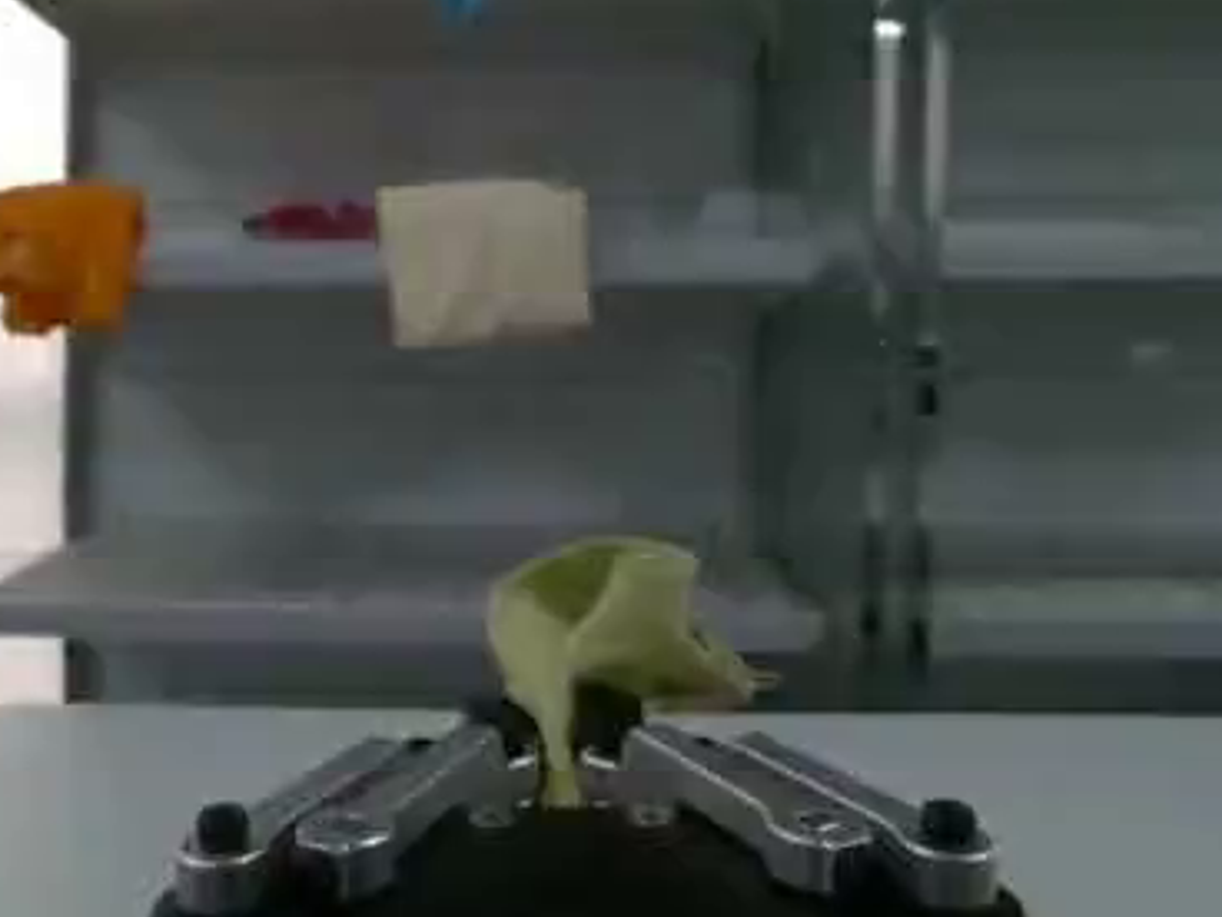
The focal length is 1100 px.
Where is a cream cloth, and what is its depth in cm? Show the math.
Position in the image: (476, 240)
Edge pixels: (385, 269), (587, 254)
Size in the image = sqrt((587 - 385)^2 + (269 - 254)^2) = 203 px
True size ≈ 19.6 cm
Distance = focal length * true size / size in the image = 1100 * 19.6 / 203 = 106.2 cm
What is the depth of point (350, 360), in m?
1.45
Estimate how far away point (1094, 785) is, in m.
0.52
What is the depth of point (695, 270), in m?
1.06
